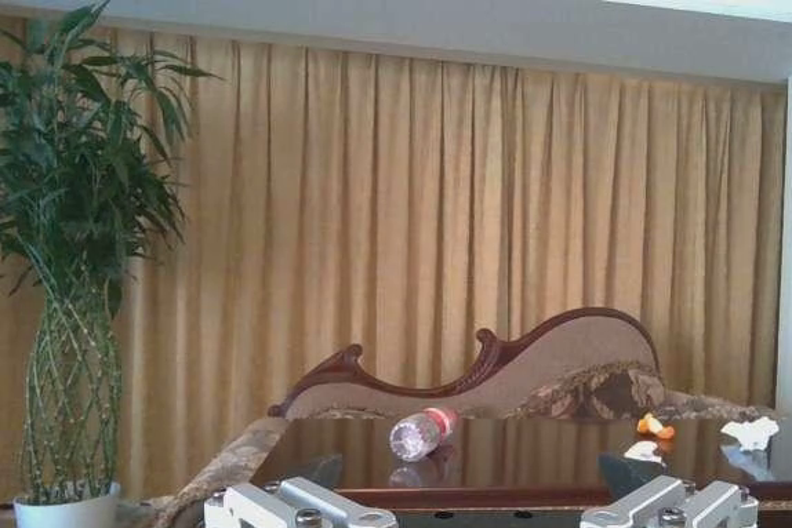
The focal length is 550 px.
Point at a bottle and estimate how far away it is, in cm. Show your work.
Position in the image: (424, 430)
Edge pixels: (415, 414), (433, 450)
Span in the image = sqrt((433 - 415)**2 + (450 - 414)**2) = 40 px
True span ~ 6.2 cm
Depth = focal length * true span / span in the image = 550 * 6.2 / 40 = 85.2 cm
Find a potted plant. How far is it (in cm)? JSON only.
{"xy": [87, 178], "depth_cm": 190.0}
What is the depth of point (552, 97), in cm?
295.2
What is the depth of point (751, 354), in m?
3.155
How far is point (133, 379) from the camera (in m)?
2.612
